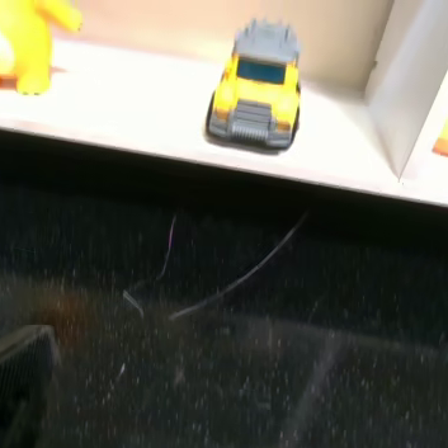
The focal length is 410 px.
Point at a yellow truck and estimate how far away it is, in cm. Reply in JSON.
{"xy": [253, 116], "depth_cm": 26.2}
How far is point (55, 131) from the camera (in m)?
0.285
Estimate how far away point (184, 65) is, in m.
0.413
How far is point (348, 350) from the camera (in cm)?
28.1
